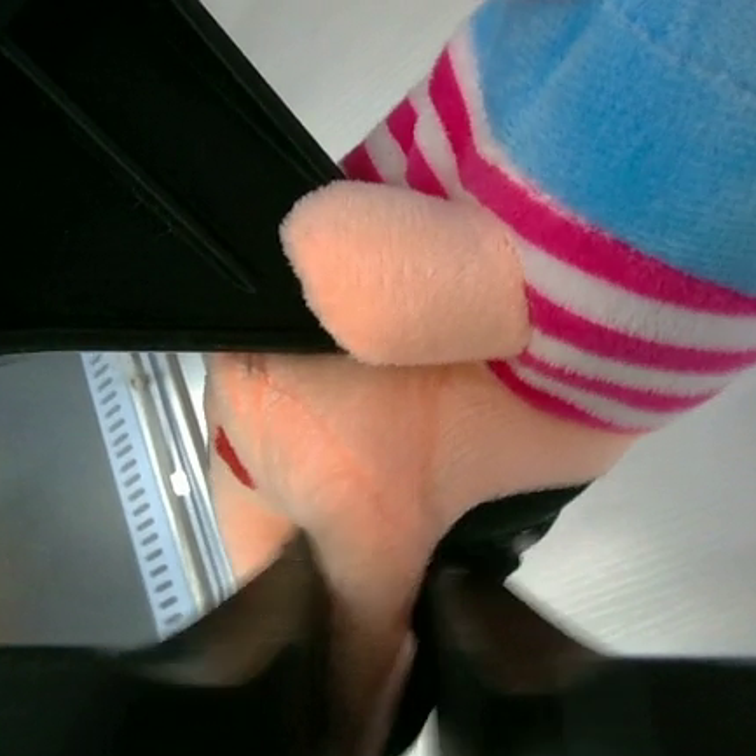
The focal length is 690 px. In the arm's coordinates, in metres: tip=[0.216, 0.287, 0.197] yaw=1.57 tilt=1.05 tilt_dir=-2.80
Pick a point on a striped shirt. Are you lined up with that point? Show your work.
Striped shirt: at (596, 309)
Spot straight below the gripper: (382, 517)
Error right in the image ~ 0.055 m
Error up in the image ~ 0.032 m
Image right, in the arm's axes = (cos(yaw), sin(yaw)) = (cos(1.57), sin(1.57)) = (0.001, 1.000)
Image up, in the arm's axes = (-sin(yaw), cos(yaw)) = (-1.000, 0.001)
Move = error right * image right + error up * image up = 0.055 * (0.001, 1.000) + 0.032 * (-1.000, 0.001) = (-0.032, 0.055) m
Goal = tip + move = (0.216, 0.287) + (-0.032, 0.055) = (0.184, 0.342) m
Distance to move = sqrt((-0.032)**2 + 0.055**2) = 0.064 m
Lined up (within 0.02 m)? 0.064 >= 0.02, so no
